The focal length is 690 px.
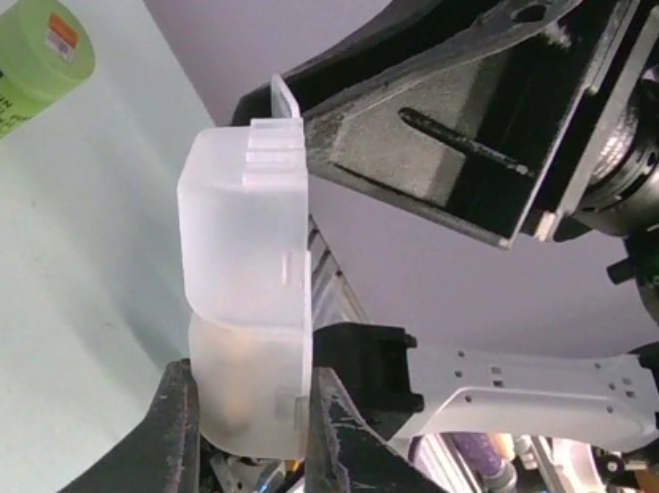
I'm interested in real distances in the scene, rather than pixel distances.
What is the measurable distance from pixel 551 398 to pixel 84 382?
1.040ft

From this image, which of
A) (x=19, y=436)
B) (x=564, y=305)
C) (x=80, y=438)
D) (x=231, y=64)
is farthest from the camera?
(x=564, y=305)

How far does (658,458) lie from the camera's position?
19.66 inches

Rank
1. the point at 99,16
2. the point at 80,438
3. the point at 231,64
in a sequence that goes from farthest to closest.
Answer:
the point at 231,64 > the point at 99,16 > the point at 80,438

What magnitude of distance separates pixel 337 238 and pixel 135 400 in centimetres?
39.9

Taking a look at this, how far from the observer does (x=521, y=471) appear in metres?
1.281

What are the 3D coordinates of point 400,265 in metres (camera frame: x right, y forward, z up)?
(0.081, 0.807, -0.024)

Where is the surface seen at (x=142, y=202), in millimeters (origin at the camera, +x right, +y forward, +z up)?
(-151, 541, 35)

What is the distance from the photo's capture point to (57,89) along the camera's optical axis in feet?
1.153

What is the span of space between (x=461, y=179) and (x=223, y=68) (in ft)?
1.879

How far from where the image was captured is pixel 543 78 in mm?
212

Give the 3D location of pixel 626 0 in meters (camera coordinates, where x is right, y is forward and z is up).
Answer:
(0.084, 0.208, 0.070)

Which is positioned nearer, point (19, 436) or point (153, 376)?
point (19, 436)

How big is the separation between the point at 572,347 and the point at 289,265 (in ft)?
2.492

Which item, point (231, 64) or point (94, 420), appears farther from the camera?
point (231, 64)

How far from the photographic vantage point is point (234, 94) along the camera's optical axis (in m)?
0.749

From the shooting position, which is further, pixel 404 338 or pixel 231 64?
pixel 231 64

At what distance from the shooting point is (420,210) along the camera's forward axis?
0.205 metres

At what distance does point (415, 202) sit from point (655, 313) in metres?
0.183

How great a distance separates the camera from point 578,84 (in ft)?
0.683

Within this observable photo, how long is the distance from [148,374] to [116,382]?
0.108 feet

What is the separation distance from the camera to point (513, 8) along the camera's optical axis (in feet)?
0.665

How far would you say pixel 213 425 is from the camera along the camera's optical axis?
130mm
